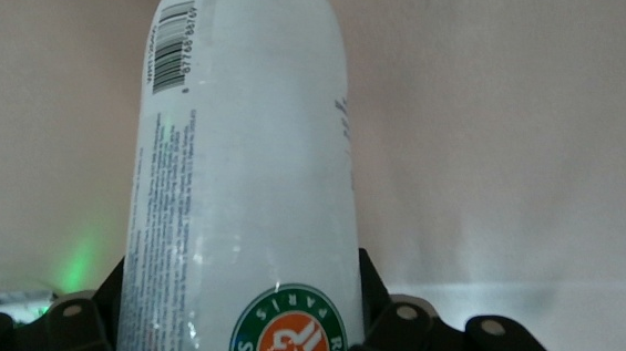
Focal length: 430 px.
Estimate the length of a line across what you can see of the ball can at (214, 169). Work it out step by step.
True size ≈ 6.4 cm
Edge pixels: (134, 169), (350, 169)
Size in the image = 350 − 134 = 216 px
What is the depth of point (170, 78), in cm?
12.7
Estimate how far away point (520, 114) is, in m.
0.299
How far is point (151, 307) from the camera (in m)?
0.107
